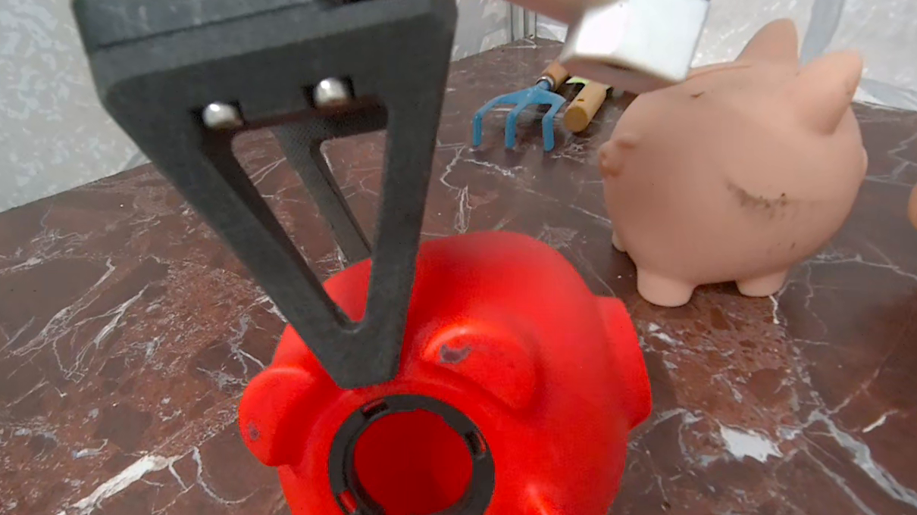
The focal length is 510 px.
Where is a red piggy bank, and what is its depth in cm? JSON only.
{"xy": [492, 434], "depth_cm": 12.8}
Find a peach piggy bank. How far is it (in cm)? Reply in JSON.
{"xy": [730, 160], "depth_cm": 22.3}
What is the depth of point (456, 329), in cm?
12.1
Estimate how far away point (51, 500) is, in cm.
22.8
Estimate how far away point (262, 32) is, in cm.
8.9
